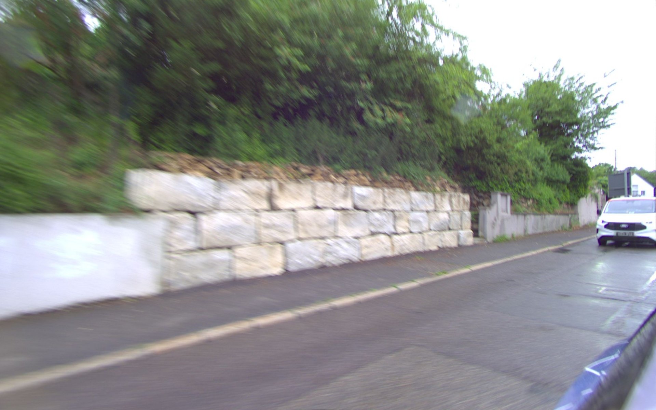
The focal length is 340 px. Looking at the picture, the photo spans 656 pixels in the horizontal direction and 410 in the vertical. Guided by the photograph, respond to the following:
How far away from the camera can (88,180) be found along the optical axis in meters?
5.79

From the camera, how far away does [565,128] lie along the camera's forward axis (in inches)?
913

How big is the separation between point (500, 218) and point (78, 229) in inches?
594

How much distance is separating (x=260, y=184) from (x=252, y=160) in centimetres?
137

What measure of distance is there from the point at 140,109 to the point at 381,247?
6.77 meters

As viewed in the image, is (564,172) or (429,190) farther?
(564,172)

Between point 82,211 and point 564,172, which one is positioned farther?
point 564,172

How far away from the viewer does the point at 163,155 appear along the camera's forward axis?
7001 mm

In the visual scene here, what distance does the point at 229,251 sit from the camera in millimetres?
6675

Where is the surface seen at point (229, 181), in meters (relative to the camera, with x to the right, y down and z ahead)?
(-1.92, -0.39, 6.95)

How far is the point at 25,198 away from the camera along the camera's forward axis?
4.76 meters

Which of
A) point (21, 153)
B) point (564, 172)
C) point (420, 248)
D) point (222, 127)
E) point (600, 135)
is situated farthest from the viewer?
point (600, 135)

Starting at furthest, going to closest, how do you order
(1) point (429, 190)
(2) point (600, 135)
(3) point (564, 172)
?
1. (2) point (600, 135)
2. (3) point (564, 172)
3. (1) point (429, 190)

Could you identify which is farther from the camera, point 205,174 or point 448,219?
point 448,219

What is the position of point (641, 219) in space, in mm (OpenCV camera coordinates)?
(11978, 680, 12771)

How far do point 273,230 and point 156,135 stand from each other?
125 inches

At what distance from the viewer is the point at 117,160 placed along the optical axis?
641cm

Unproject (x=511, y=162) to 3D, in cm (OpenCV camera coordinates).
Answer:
(912, -179, 1648)

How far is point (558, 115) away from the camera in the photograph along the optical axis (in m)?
21.6

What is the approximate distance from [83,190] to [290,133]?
5290mm

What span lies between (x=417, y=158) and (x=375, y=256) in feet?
17.7

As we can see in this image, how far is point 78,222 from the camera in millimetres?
5119

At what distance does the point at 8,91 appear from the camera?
23.7 ft
